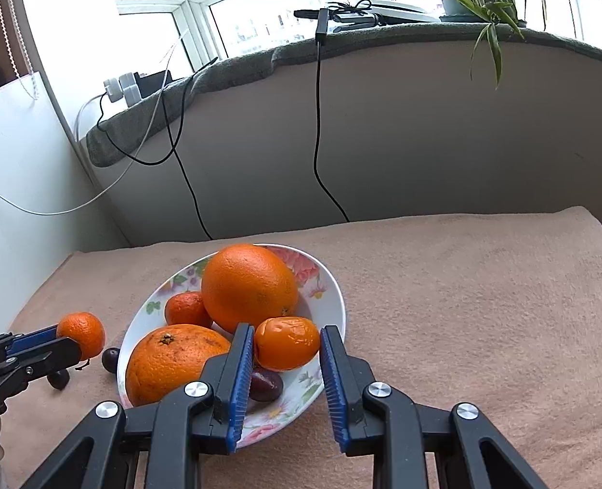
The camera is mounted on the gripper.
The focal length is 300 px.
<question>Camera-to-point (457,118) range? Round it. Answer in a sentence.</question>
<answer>The depth of point (457,118) is 33 cm.</answer>
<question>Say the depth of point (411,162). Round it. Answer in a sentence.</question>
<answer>The z-distance from the camera to point (411,162) is 38 cm.</answer>
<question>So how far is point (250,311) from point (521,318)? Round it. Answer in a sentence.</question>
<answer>The real-world distance between point (250,311) and point (521,318) is approximately 19 cm.</answer>
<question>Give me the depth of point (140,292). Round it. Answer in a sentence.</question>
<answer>Along the camera's viewing axis, point (140,292) is 31 cm out.</answer>
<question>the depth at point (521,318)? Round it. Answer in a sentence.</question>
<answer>Seen from the camera, point (521,318) lies at a depth of 17 cm.</answer>
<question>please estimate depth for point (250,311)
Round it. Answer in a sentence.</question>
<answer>The estimated depth of point (250,311) from the camera is 18 cm.</answer>
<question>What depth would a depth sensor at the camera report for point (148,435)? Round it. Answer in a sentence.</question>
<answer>The distance from the camera to point (148,435) is 6 cm.</answer>
